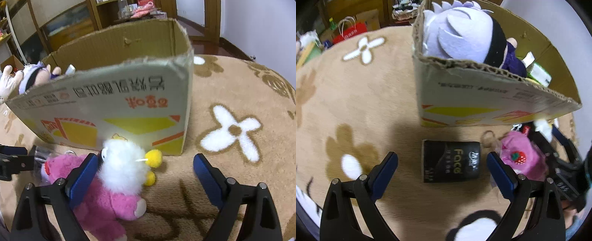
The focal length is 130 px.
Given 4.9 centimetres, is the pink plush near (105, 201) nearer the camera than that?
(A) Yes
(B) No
B
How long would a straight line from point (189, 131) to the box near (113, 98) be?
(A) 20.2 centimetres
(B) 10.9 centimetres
B
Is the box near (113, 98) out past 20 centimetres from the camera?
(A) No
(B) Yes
A
